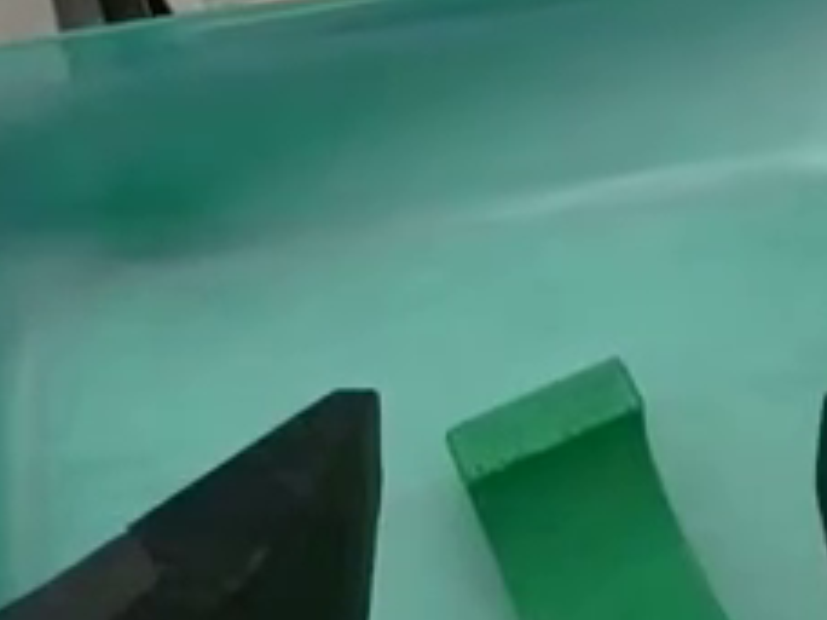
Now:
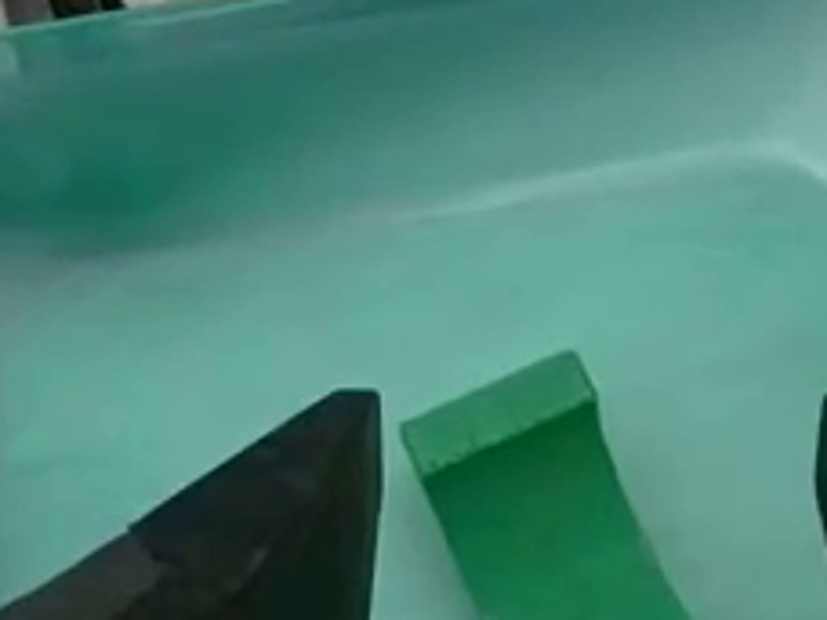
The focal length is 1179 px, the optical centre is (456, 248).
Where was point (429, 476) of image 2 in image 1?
[474, 482]
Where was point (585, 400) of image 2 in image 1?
[631, 408]
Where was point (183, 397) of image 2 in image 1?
[226, 400]
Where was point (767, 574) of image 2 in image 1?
[810, 585]
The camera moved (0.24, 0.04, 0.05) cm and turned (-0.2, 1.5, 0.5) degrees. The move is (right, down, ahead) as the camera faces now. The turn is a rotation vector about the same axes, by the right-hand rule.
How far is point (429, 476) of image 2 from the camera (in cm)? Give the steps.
Match in image 1: (474, 482)
Lens distortion: small
Without the rotation = (474, 482) rotated by (0.2, -1.5, -0.5) degrees = (445, 478)
Disparity in x = 445 − 429 = 16 px
Pixels from centre = 445 − 456 = -11 px
Depth = (focal length × move right − pixels from centre × move ahead) ÷ disparity = (1179 × 0.24 − (-11) × 0.05) ÷ 16 = (282.96 − (-0.55)) ÷ 16 = 283.51 ÷ 16 = 17.7 cm
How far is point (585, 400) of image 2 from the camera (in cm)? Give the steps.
Match in image 1: (631, 408)
Lens distortion: small
Without the rotation = (631, 408) rotated by (0.2, -1.5, -0.5) degrees = (601, 402)
Disparity in x = 601 − 585 = 16 px
Pixels from centre = 601 − 456 = 145 px
Depth = (focal length × move right − pixels from centre × move ahead) ÷ disparity = (1179 × 0.24 − 145 × 0.05) ÷ 16 = (282.96 − 7.25) ÷ 16 = 275.71 ÷ 16 = 17.2 cm
